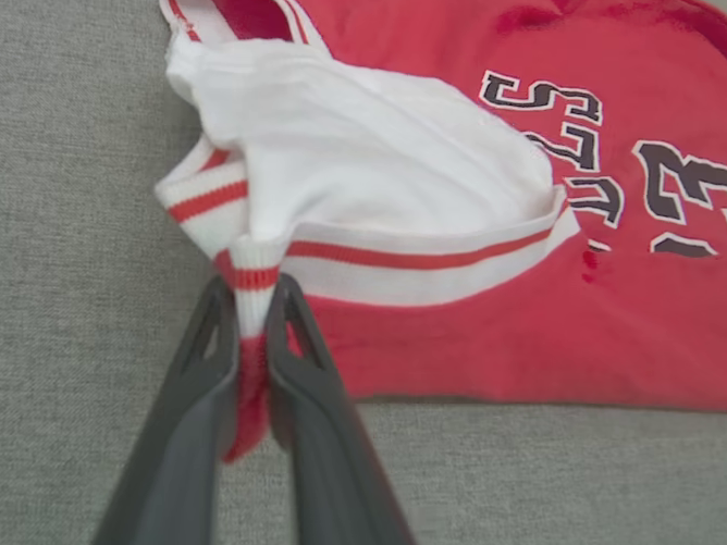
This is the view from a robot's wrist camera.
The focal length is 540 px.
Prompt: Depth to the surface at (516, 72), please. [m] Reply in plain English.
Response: Seen from the camera, the surface at (516, 72) lies at a depth of 0.274 metres.

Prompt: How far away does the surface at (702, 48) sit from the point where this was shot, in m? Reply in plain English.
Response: The surface at (702, 48) appears at a camera distance of 0.360 metres.

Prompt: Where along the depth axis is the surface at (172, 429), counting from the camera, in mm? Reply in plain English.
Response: From the viewpoint of this photo, the surface at (172, 429) is 66 millimetres away.

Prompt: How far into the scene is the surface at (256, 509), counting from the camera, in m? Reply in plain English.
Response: The surface at (256, 509) has a depth from the camera of 0.157 metres.

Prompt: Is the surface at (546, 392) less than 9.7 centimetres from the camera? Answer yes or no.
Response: no

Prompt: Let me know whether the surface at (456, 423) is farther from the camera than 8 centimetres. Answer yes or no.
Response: yes

